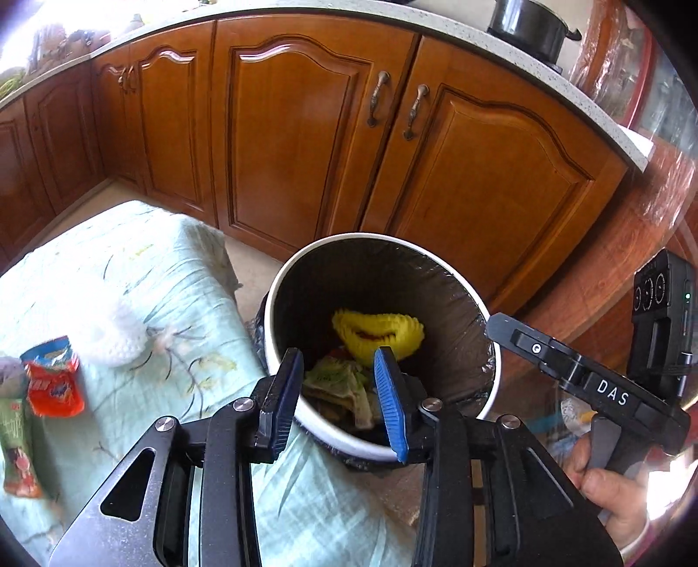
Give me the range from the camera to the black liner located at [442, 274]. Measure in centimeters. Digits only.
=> 25.8
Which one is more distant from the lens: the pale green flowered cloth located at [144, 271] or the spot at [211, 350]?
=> pale green flowered cloth located at [144, 271]
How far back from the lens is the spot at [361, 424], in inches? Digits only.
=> 8.5
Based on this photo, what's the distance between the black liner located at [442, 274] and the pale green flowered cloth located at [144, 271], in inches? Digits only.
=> 11.5
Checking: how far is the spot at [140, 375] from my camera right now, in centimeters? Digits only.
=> 15.5
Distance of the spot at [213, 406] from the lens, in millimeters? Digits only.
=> 155
